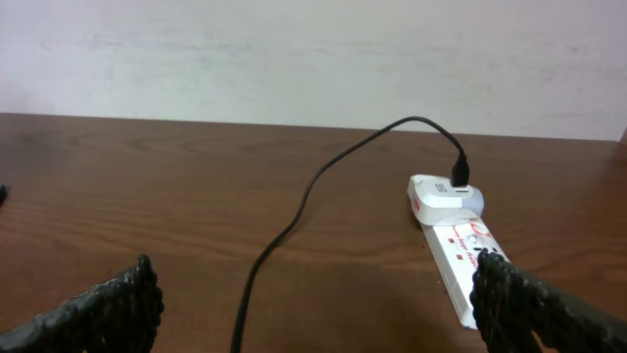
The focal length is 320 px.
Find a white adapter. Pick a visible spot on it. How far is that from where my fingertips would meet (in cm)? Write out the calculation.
Where the fingertips would meet: at (309, 291), depth ≈ 9.5 cm
White adapter: at (447, 206), depth ≈ 32.1 cm
Forward = object depth − fingertip depth = 32.1 − 9.5 = 22.6 cm
Right of the fingertips ≈ 13.8 cm
Down from the fingertips ≈ -0.3 cm
Straight-line distance = √(forward² + right² + down²) = √(22.6² + 13.8² + (-0.3)²) = 26.5 cm
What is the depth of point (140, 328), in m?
0.09
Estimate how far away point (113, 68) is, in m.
0.58
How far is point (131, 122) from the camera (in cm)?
62.0
